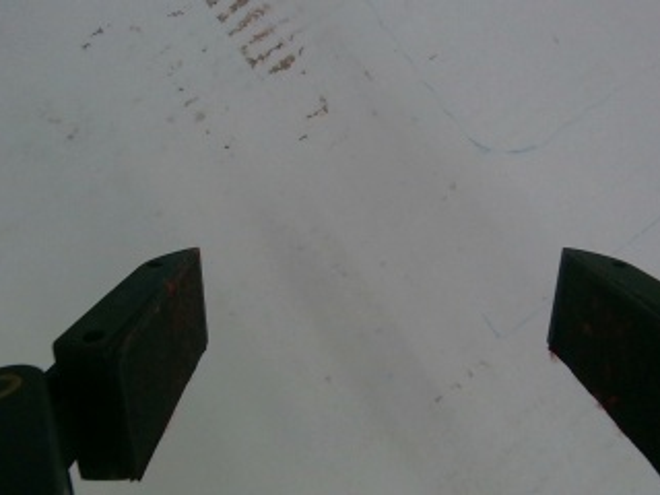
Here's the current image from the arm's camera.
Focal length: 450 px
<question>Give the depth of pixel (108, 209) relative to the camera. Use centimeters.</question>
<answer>Somewhere near 22.9cm.</answer>
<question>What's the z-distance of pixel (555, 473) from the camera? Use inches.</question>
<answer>I'd say 8.6in.</answer>
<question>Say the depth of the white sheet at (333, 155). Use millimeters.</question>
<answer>The white sheet at (333, 155) sits about 238mm away.</answer>
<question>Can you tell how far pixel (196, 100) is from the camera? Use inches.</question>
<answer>The camera is 9.4in from pixel (196, 100).</answer>
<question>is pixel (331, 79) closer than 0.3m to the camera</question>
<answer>yep</answer>
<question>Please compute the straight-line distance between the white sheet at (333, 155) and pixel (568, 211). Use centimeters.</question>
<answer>Best guess: 13.0cm.</answer>
